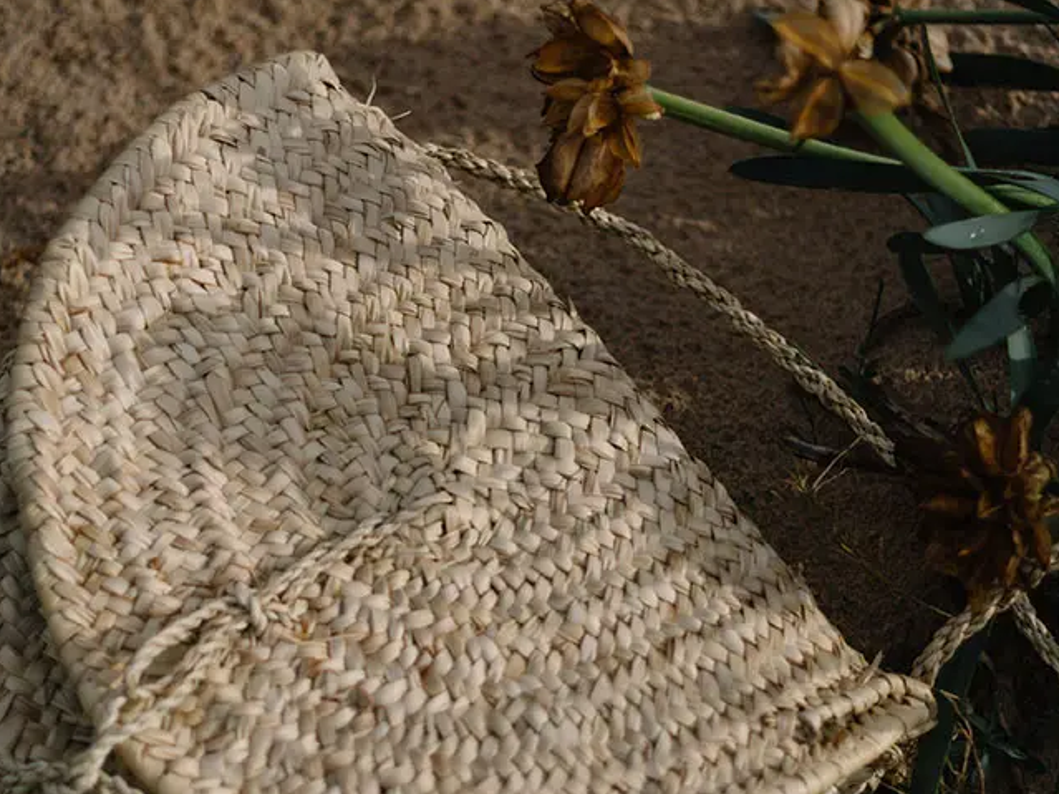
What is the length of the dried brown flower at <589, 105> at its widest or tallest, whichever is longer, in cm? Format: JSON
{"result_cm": 4.6}
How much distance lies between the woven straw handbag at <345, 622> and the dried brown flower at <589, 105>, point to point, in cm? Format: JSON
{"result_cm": 12.9}
